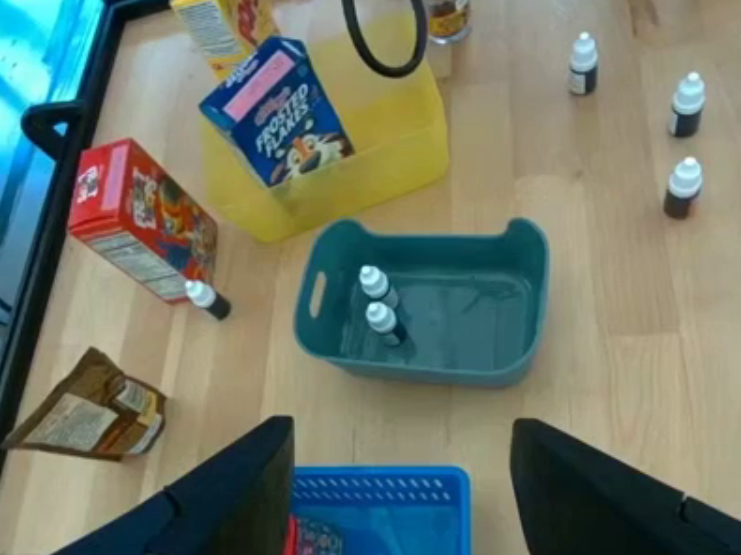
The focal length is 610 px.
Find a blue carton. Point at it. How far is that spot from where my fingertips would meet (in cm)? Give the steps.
Where the fingertips would meet: at (401, 443), depth ≈ 11.0 cm
Blue carton: at (271, 109), depth ≈ 40.6 cm
Forward = object depth - fingertip depth = 40.6 - 11.0 = 29.6 cm
Right of the fingertips ≈ -6.0 cm
Down from the fingertips ≈ -17.2 cm
Straight-line distance = √(forward² + right² + down²) = √(29.6² + (-6.0)² + (-17.2)²) = 34.8 cm
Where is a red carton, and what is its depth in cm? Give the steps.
Location: (137, 218)
Edge pixels: (79, 164), (194, 278)
Size in the image = √((194 - 79)² + (278 - 164)²) = 162 px
Actual size ≈ 11.4 cm
Depth = focal length · actual size / size in the image = 610 · 11.4 / 162 = 42.9 cm
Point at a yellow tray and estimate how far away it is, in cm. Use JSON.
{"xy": [391, 107], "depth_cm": 51.6}
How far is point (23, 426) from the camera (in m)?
0.370
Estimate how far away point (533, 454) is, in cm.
9.5
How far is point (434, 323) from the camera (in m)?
0.425
